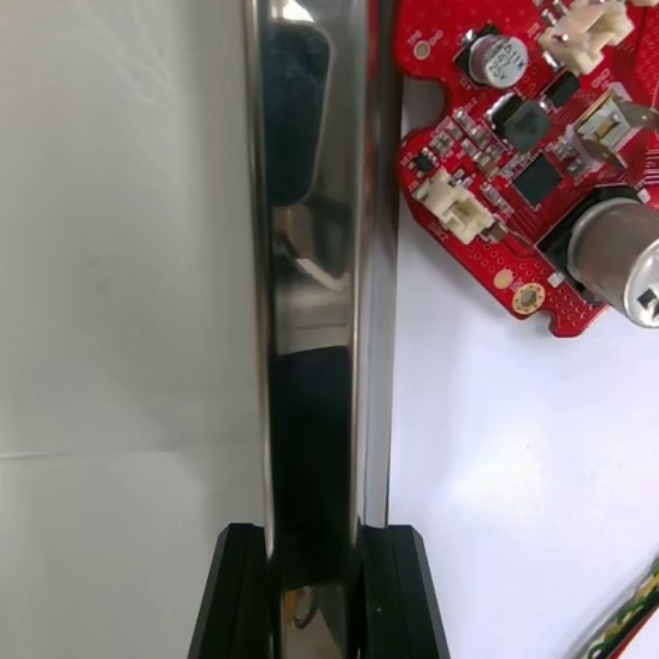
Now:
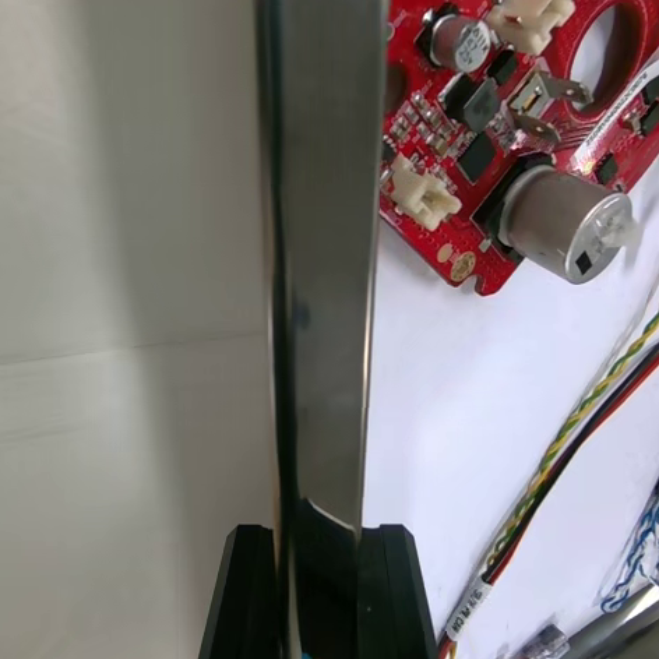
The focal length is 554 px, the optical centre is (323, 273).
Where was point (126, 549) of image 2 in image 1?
out of view
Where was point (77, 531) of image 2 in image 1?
out of view
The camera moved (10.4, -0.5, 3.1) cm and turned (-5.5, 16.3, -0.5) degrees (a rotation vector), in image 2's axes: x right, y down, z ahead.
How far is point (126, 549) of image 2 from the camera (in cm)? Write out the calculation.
Same point in image 1: out of view, so can't triangulate
Depth by eye ≈ 13.7 cm
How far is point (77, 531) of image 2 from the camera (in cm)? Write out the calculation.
Same point in image 1: out of view, so can't triangulate
Depth by eye ≈ 12.9 cm
